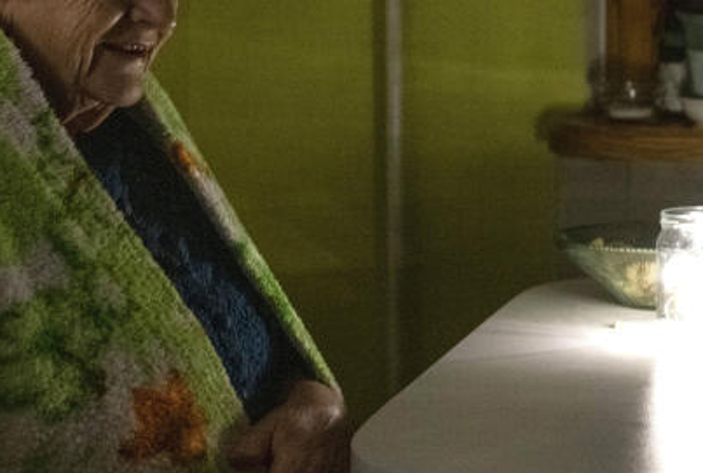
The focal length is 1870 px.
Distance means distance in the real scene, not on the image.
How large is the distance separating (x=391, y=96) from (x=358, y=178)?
0.15 m

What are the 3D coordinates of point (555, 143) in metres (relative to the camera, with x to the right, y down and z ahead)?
(0.30, -0.14, 2.76)

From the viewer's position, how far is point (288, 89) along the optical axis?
2945 millimetres

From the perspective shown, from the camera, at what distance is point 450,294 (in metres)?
2.92

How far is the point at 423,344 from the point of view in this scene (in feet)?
9.66

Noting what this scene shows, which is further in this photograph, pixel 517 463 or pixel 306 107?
pixel 306 107

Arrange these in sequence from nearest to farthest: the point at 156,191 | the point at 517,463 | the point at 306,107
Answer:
the point at 517,463, the point at 156,191, the point at 306,107

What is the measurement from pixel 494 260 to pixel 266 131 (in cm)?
42

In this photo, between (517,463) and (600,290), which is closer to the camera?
(517,463)

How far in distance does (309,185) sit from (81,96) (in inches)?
43.0

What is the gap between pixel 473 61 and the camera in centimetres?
286

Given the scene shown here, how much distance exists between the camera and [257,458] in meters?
1.83

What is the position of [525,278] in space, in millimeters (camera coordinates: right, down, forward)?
(268, 65, 2871)

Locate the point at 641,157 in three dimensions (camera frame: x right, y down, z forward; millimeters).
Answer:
(422, -114, 2704)

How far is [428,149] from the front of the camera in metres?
2.90

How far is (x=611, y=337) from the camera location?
6.77 ft

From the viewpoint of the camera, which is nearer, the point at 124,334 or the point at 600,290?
the point at 124,334

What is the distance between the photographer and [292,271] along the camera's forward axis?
9.80ft

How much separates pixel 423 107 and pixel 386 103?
6 centimetres

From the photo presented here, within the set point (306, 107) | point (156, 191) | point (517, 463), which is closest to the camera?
point (517, 463)

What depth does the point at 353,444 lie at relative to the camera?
5.27 feet

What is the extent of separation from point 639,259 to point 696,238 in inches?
4.2

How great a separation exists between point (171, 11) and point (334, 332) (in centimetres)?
115
